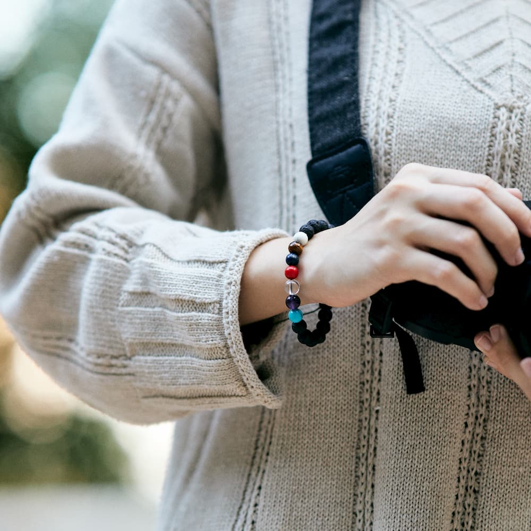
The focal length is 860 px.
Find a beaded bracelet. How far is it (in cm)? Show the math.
Position in the image: (296, 287)
Opposite edges: (301, 227), (307, 345)
Span in the image = √((307 − 301)² + (345 − 227)²) = 118 px
Real span ≈ 7.1 cm
Distance = focal length × real span ÷ span in the image = 860 × 7.1 ÷ 118 = 51.7 cm
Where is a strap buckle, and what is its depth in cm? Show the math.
Position in the image: (381, 316)
Opposite edges: (380, 289), (383, 337)
Span in the image = √((383 − 380)² + (337 − 289)²) = 48 px
Real span ≈ 2.7 cm
Distance = focal length × real span ÷ span in the image = 860 × 2.7 ÷ 48 = 48.4 cm
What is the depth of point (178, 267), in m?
0.557
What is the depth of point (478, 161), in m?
0.545
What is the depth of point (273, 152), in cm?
62.7
